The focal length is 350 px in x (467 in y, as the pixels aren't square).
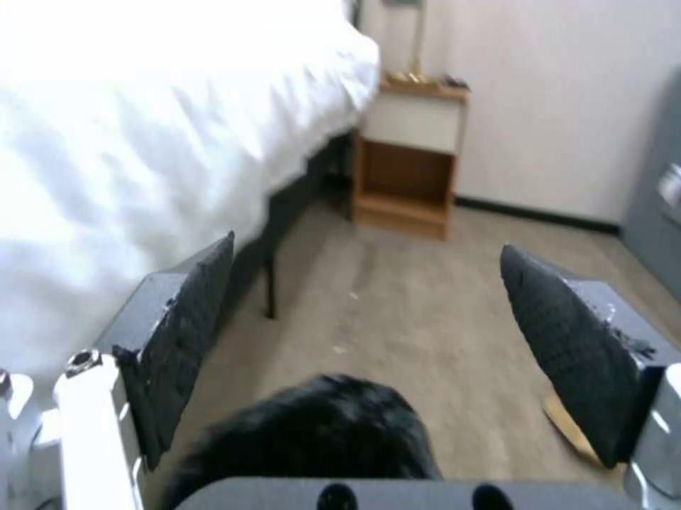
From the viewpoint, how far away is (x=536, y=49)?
1.514 meters

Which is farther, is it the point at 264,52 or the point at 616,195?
the point at 616,195

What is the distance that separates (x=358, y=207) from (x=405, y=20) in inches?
27.82

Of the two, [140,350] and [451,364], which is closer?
[140,350]

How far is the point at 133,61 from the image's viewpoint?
30.0 cm

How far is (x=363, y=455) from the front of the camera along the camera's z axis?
1.212ft

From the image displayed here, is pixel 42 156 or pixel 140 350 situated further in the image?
pixel 42 156

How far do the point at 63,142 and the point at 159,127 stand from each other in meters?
0.100

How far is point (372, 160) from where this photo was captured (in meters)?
1.702

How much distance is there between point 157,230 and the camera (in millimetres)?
338

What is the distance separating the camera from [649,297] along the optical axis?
1.232 meters

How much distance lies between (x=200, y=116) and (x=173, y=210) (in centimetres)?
8.8

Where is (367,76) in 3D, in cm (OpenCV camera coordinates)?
(9.6, -42.7, 111.6)

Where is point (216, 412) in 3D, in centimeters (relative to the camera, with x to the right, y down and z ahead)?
(-25.0, 24.8, 71.2)

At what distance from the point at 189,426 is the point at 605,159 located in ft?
6.048

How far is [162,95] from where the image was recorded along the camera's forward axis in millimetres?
331

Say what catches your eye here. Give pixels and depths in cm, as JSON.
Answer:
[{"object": "black bag", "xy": [319, 433], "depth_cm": 38.1}]

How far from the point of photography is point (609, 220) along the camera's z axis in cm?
162.8
